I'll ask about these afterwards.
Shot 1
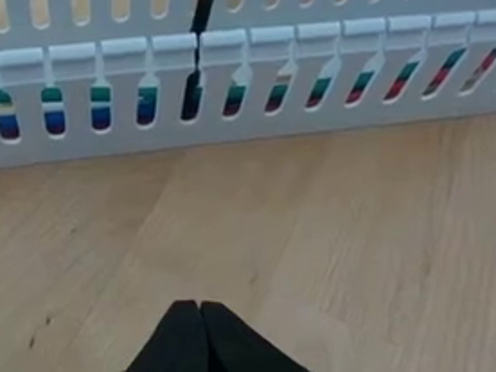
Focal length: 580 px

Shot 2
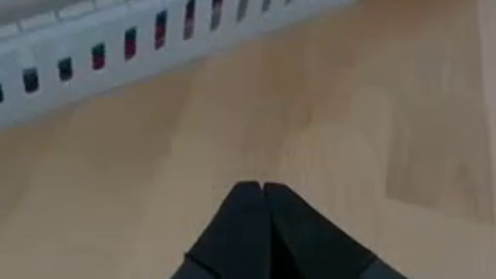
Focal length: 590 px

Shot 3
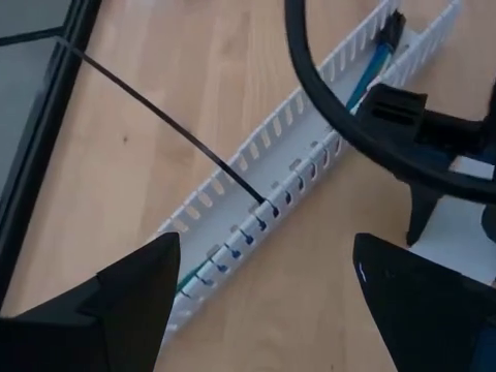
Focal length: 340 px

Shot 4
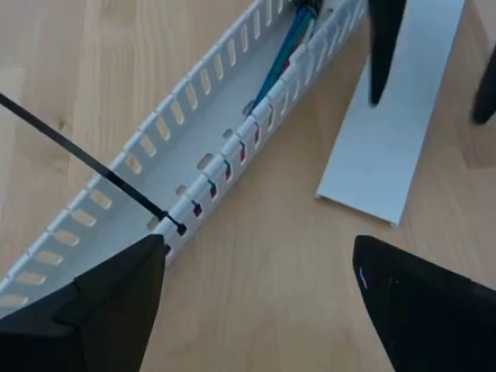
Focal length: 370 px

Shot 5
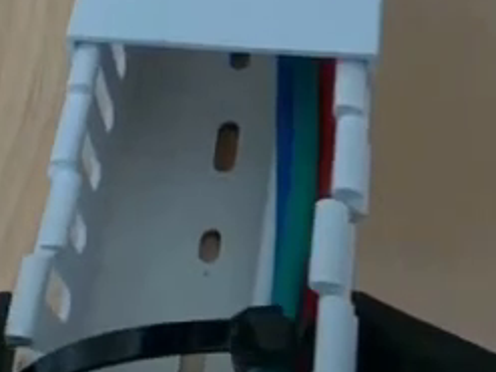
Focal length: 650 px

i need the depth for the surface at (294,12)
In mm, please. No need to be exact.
Maybe 110 mm.

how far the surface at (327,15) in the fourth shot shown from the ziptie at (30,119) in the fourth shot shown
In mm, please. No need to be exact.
About 239 mm, straight-line.

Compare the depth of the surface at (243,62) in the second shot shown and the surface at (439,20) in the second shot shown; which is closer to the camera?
The surface at (243,62) in the second shot shown is the nearer one.

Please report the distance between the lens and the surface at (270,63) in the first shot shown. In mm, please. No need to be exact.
Around 179 mm.

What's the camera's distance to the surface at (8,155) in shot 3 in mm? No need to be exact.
The depth is 1539 mm.

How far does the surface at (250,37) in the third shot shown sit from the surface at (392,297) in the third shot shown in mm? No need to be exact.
Roughly 339 mm.

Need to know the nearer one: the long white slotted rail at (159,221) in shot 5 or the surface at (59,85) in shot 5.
It looks like the long white slotted rail at (159,221) in shot 5 is nearer.

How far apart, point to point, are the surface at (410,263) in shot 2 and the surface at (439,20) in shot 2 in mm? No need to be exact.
Straight line: 157 mm.

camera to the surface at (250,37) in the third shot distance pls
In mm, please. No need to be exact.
Somewhere near 364 mm.

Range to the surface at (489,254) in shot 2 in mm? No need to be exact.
It's about 231 mm away.

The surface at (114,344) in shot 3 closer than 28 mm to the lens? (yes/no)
No.

